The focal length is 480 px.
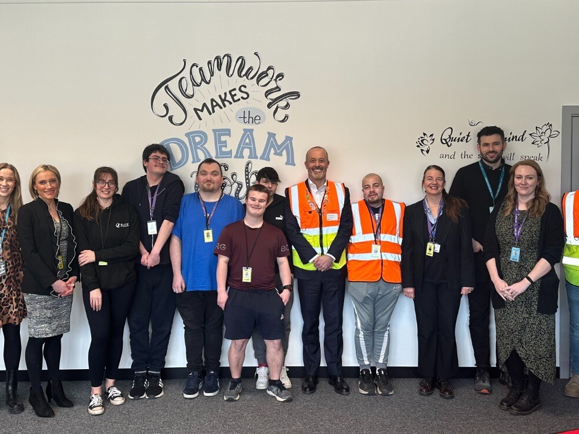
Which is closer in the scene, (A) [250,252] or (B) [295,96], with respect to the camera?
(A) [250,252]

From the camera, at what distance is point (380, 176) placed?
4.03 metres

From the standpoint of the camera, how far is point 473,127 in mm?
4087

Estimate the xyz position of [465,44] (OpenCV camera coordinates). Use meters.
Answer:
(1.44, -1.42, 4.08)

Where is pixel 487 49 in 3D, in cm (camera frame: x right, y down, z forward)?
(162, -138, 409)

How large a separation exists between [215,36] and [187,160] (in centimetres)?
105

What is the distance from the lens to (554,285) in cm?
328

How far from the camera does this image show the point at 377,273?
3.69 m

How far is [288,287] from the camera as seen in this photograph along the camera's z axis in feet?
11.3

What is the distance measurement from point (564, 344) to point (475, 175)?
61.9 inches

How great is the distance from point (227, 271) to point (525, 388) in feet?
7.20

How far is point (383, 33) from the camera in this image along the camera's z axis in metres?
4.03

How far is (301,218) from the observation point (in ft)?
12.1

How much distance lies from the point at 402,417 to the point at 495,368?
121 centimetres

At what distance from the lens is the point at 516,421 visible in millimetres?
3219

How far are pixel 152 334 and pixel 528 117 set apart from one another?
3502 millimetres

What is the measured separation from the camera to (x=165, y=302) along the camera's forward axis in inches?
144

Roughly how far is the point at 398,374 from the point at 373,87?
2.37m

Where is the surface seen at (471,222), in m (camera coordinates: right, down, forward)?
(1.39, 0.04, 3.81)
